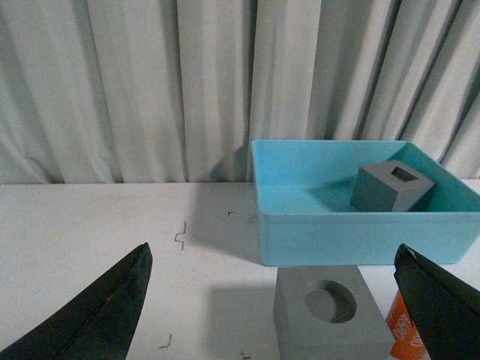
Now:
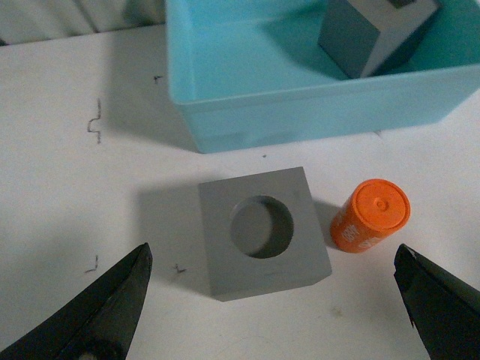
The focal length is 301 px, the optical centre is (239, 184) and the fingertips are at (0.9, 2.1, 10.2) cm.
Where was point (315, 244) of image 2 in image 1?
[375, 318]
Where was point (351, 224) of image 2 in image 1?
[402, 314]
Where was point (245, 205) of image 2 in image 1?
[314, 289]
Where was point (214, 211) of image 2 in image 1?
[291, 287]
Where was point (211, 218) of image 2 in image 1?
[289, 291]
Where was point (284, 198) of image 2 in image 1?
[345, 283]
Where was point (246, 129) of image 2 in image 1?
[305, 244]
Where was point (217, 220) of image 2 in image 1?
[294, 293]
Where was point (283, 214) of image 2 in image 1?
[345, 299]
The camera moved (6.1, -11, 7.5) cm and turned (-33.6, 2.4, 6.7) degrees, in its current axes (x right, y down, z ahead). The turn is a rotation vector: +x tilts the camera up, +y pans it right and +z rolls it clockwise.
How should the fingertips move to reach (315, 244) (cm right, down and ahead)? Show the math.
Same point in image 1: (375, 318)
Lens distortion: small
With the camera's turn undone = (375, 318) rotated by (33.6, -2.4, -6.7) degrees = (356, 118)
Parallax in y = 118 - 244 = -126 px
Pixels from centre = 118 - 184 = -66 px
Depth = (focal length * move down - pixels from centre * move ahead) / parallax = (301 * (-11) - (-66) * 7.5) / (-126) = (-3311 - (-495)) / (-126) = -2816 / (-126) = 22.3 cm
Right of the camera = (x - centre x) * depth / focal length = (315 - 239) * 22.3 / 301 = 5.6 cm
Down from the camera = (y - centre y) * depth / focal length = (244 - 184) * 22.3 / 301 = 4.4 cm
From the fingertips = (right, down, depth) - fingertips = (5.6, 4.4, 22.3) - (0.9, 2.1, 10.2) = (4.7, 2.3, 12.1) cm
Between the fingers? no
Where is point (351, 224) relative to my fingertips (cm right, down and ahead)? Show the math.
Same point in image 1: (402, 314)
Lens distortion: small
With the camera's turn undone = (402, 314) rotated by (33.6, -2.4, -6.7) degrees = (381, 112)
Parallax in y = 112 - 224 = -112 px
Pixels from centre = 112 - 184 = -72 px
Depth = (focal length * move down - pixels from centre * move ahead) / parallax = (301 * (-11) - (-72) * 7.5) / (-112) = (-3311 - (-540)) / (-112) = -2771 / (-112) = 24.7 cm
Right of the camera = (x - centre x) * depth / focal length = (351 - 239) * 24.7 / 301 = 9.2 cm
Down from the camera = (y - centre y) * depth / focal length = (224 - 184) * 24.7 / 301 = 3.3 cm
From the fingertips = (right, down, depth) - fingertips = (9.2, 3.3, 24.7) - (0.9, 2.1, 10.2) = (8.3, 1.2, 14.5) cm
Between the fingers? no
